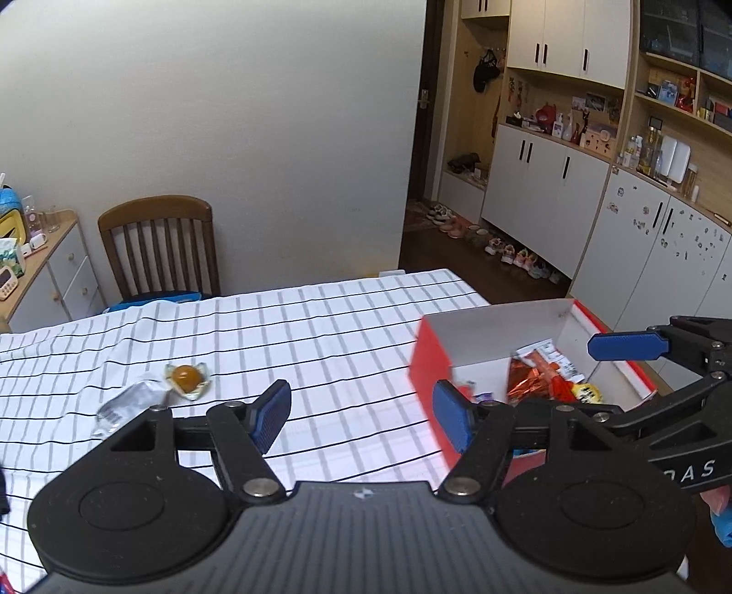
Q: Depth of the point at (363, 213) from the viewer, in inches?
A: ~52.4 inches
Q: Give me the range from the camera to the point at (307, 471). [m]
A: ~0.345 meters
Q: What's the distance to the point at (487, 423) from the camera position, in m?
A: ~0.087 meters
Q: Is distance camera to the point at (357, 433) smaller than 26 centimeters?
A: nope
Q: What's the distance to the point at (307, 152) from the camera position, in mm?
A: ~1105 millimeters
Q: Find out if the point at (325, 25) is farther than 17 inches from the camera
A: yep
